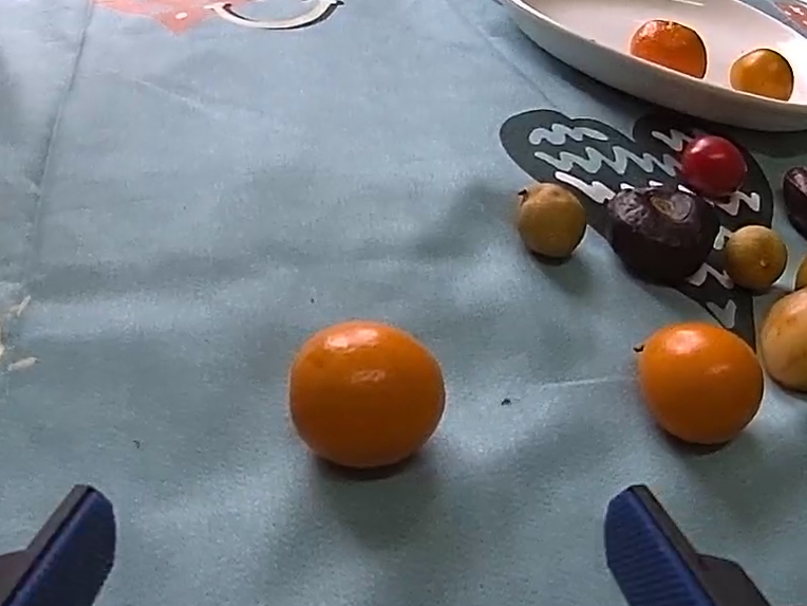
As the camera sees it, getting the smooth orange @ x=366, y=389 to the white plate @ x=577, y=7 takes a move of 6.3 inches right, 9.4 inches up and 10.5 inches forward.
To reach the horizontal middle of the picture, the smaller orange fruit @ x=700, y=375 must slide left.
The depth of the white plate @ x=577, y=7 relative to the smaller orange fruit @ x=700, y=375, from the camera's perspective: farther.
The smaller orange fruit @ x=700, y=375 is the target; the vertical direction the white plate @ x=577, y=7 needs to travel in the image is down.
